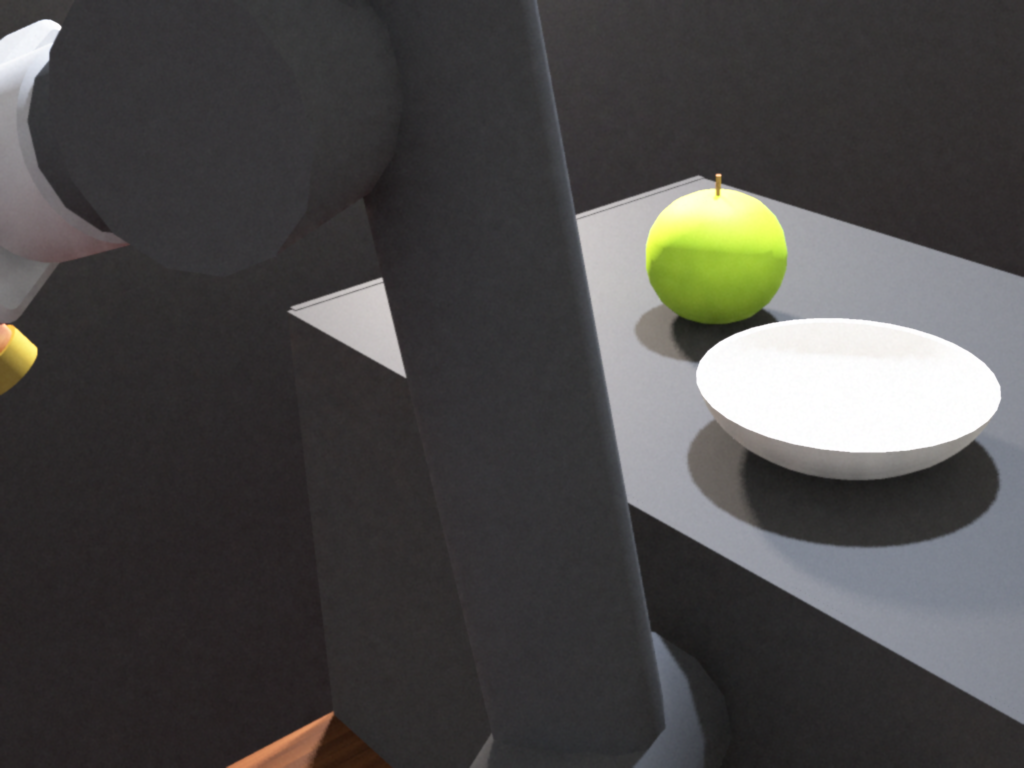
the bowl @ (847, 396) depth value = 61.9 centimeters
farther item, pixel (933, 741) vs pixel (101, 342) = pixel (101, 342)
pixel (896, 745) z distance from camera = 47.9 centimeters
distant one of pixel (898, 500), pixel (878, 279) = pixel (878, 279)
estimated 3D distance, pixel (101, 342) to pixel (878, 279) = 48.0 centimeters
